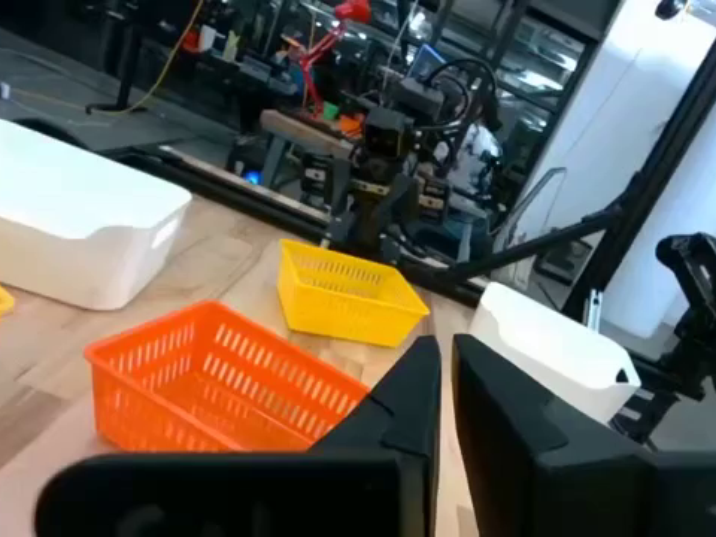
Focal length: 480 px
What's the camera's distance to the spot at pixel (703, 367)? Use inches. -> 30.3
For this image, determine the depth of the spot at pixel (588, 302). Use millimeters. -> 745
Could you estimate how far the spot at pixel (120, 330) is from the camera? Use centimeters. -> 39.6
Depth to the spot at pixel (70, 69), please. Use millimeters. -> 4373
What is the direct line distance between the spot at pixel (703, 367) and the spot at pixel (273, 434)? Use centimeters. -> 77.5
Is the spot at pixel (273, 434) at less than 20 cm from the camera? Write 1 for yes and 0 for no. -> 0
